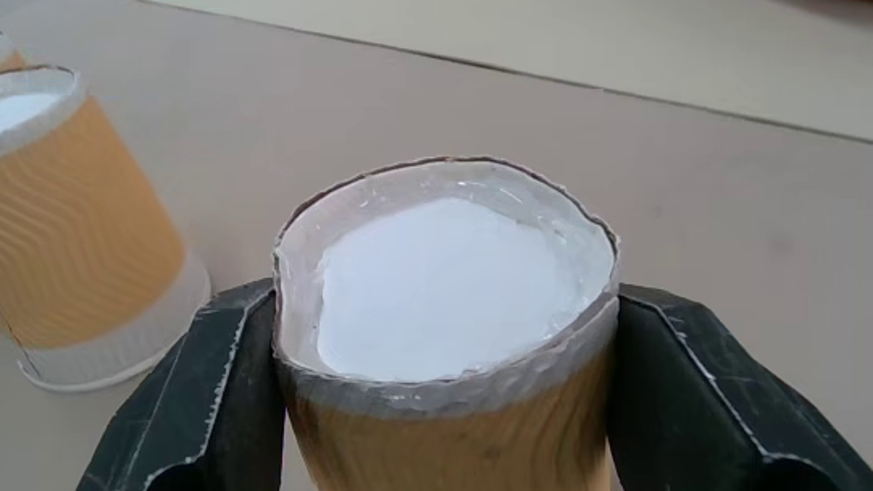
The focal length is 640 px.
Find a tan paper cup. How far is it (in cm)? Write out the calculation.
Position in the image: (446, 286)
Opposite edges: (279, 369), (609, 369)
Size in pixels = 609 − 279 = 330 px
Actual size ≈ 4.4 cm
Depth = focal length × actual size ÷ size in pixels = 640 × 4.4 ÷ 330 = 8.5 cm
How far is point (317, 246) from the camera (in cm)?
10.6
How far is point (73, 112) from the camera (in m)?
0.183
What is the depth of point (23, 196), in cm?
17.7
